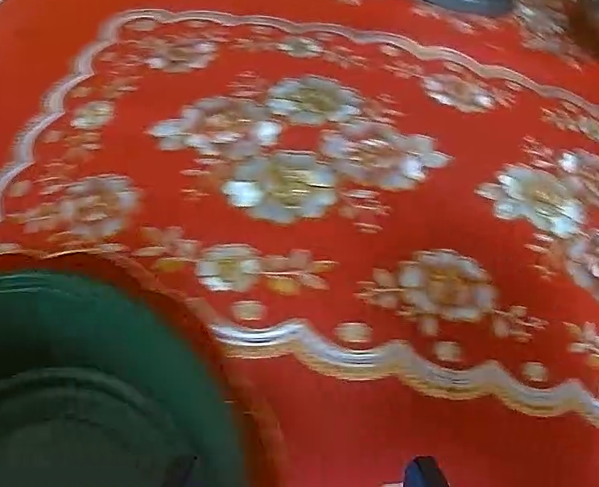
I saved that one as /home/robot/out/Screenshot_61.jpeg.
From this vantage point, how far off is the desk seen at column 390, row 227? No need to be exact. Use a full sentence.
Along the camera's viewing axis, the desk seen at column 390, row 227 is 10 inches out.
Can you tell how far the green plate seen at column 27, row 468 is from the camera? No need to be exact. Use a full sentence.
The distance from the camera to the green plate seen at column 27, row 468 is 7 inches.
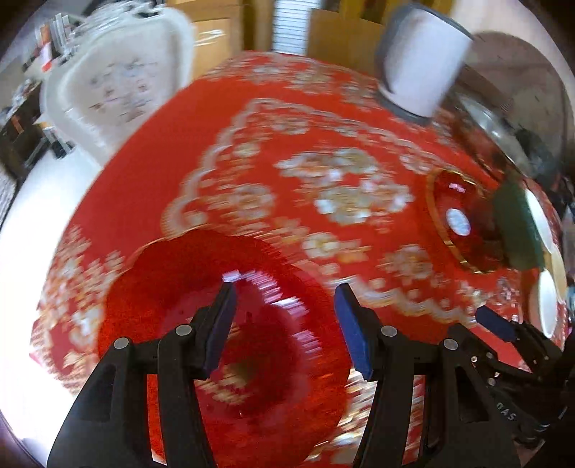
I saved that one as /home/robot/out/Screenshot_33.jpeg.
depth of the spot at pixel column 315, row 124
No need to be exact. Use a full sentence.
Looking through the camera, the spot at pixel column 315, row 124 is about 12 inches away.
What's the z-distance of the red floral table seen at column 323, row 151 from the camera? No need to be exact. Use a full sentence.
The estimated depth of the red floral table seen at column 323, row 151 from the camera is 11 inches.
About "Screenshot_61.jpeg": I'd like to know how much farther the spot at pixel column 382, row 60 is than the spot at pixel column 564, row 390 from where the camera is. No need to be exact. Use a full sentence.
With the spot at pixel column 564, row 390 set to zero depth, the spot at pixel column 382, row 60 sits at 5 inches.
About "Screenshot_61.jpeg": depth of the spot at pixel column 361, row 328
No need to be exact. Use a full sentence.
Looking through the camera, the spot at pixel column 361, row 328 is about 9 inches away.
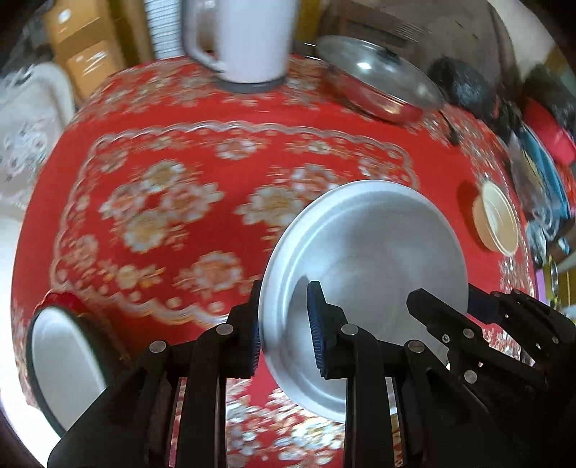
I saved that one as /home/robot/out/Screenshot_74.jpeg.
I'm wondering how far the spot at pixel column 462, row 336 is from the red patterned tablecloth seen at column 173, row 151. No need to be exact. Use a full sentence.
The vector from the red patterned tablecloth seen at column 173, row 151 to the spot at pixel column 462, row 336 has a length of 14 inches.
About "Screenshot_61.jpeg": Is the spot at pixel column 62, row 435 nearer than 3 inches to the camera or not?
No.
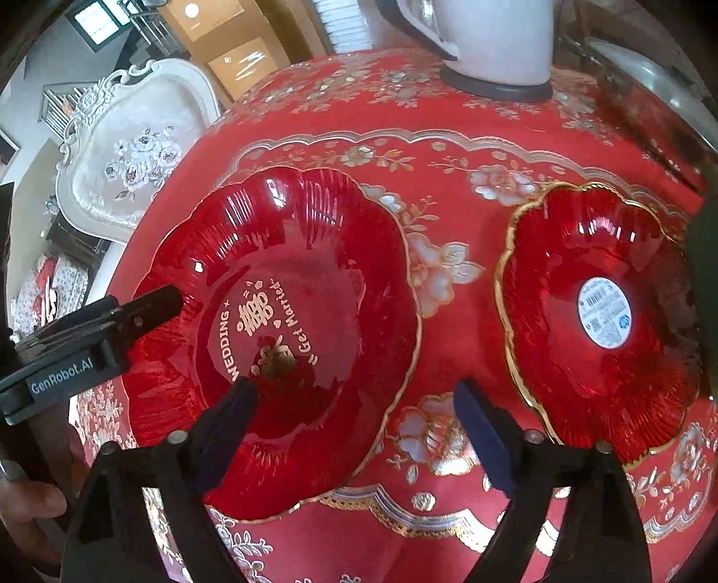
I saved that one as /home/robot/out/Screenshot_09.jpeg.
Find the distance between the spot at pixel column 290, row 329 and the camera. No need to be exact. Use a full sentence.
Measured from the camera, the spot at pixel column 290, row 329 is 6 inches away.
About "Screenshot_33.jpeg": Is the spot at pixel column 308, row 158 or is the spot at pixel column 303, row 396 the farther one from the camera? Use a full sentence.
Of the spot at pixel column 308, row 158 and the spot at pixel column 303, row 396, the more distant from the viewpoint is the spot at pixel column 308, row 158.
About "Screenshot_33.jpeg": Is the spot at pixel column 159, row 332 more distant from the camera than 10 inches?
No.
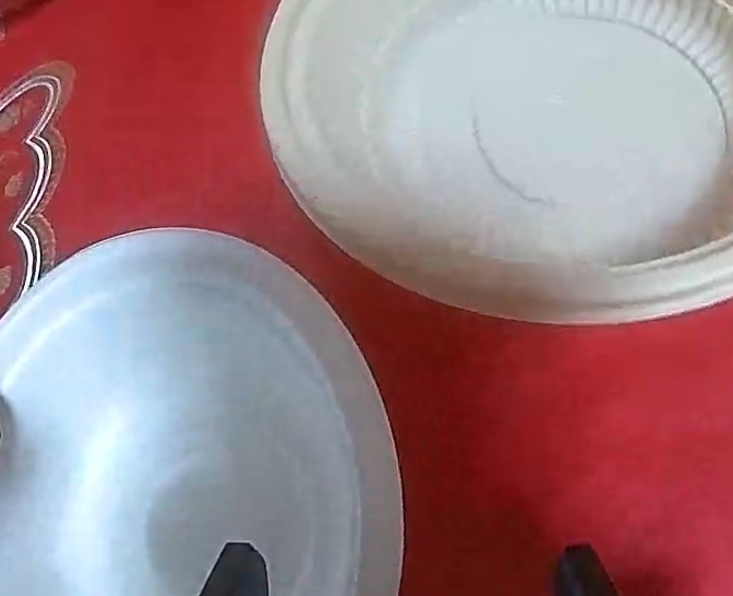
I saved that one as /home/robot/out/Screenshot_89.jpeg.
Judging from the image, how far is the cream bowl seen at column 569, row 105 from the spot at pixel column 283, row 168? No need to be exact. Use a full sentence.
As the crow flies, the cream bowl seen at column 569, row 105 to the spot at pixel column 283, row 168 is 3 inches.
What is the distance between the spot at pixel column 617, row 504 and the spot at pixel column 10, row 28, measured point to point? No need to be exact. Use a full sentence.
The segment joining the spot at pixel column 617, row 504 and the spot at pixel column 10, row 28 has a length of 14 inches.
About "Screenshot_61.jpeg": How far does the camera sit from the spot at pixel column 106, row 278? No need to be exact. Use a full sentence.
Along the camera's viewing axis, the spot at pixel column 106, row 278 is 9 inches out.
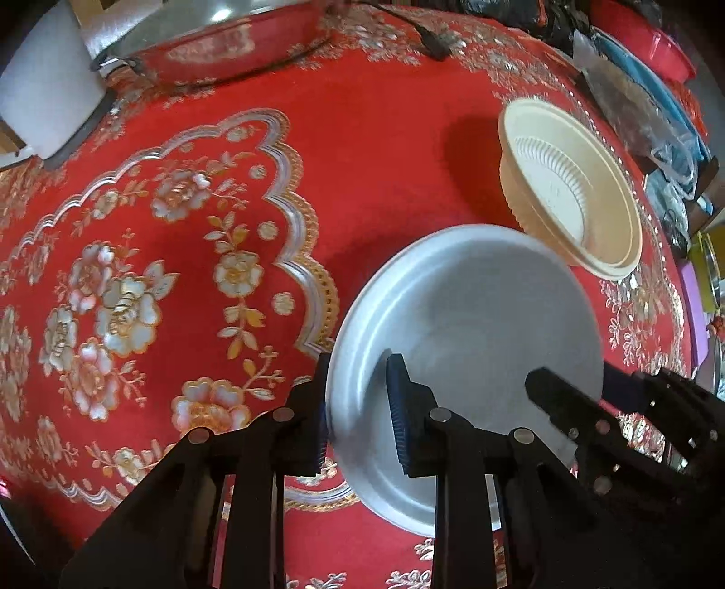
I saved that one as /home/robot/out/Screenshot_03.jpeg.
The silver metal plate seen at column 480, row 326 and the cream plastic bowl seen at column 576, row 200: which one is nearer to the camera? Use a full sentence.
In this photo, of the silver metal plate seen at column 480, row 326 and the cream plastic bowl seen at column 576, row 200, the one closer to the camera is the silver metal plate.
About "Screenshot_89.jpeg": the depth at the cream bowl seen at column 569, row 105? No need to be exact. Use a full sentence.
Along the camera's viewing axis, the cream bowl seen at column 569, row 105 is 7 inches out.
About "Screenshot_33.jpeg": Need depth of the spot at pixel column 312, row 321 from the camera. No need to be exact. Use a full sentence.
The depth of the spot at pixel column 312, row 321 is 7 inches.
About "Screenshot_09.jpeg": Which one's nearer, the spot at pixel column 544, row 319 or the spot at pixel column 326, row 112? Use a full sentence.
Between the spot at pixel column 544, row 319 and the spot at pixel column 326, row 112, the one closer to the camera is the spot at pixel column 544, row 319.
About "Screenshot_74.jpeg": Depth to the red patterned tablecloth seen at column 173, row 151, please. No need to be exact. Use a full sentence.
The distance between the camera and the red patterned tablecloth seen at column 173, row 151 comes out to 11 inches.
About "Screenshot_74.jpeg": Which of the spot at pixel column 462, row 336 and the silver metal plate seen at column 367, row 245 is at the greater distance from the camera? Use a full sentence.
As for the spot at pixel column 462, row 336 and the silver metal plate seen at column 367, row 245, the farther away is the silver metal plate seen at column 367, row 245.
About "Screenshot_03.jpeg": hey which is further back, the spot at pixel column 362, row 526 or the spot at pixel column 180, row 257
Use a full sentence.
Of the two, the spot at pixel column 362, row 526 and the spot at pixel column 180, row 257, the farther is the spot at pixel column 180, row 257.
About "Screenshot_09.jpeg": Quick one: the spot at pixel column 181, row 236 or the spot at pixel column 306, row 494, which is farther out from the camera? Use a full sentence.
For the spot at pixel column 306, row 494 versus the spot at pixel column 181, row 236, the deeper object is the spot at pixel column 181, row 236.
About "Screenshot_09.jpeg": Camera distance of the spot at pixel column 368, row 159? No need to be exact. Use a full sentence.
The spot at pixel column 368, row 159 is at a depth of 8 inches.
